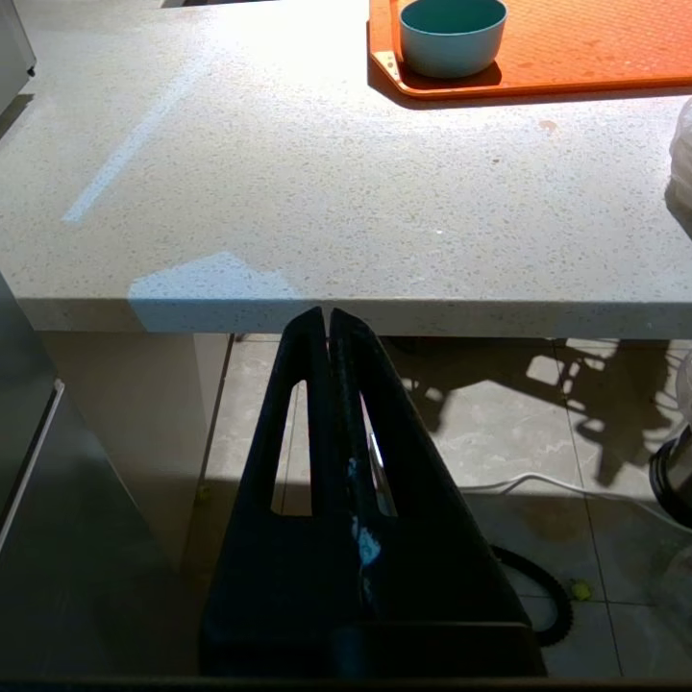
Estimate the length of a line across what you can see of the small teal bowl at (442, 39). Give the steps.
Real size ≈ 10.0 cm
Edge pixels: (401, 39), (501, 39)
Size in the image = 501 − 401 = 100 px
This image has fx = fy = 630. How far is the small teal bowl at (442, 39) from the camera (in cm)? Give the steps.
Distance from the camera = focal length × real size ÷ size in the image = 630 × 10.0 ÷ 100 = 63.0 cm
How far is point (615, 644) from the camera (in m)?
1.004
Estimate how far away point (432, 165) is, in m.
0.563
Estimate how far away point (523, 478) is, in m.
1.218
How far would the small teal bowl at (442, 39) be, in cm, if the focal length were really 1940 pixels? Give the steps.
Distance from the camera = focal length × real size ÷ size in the image = 1940 × 10.0 ÷ 100 = 194.0 cm
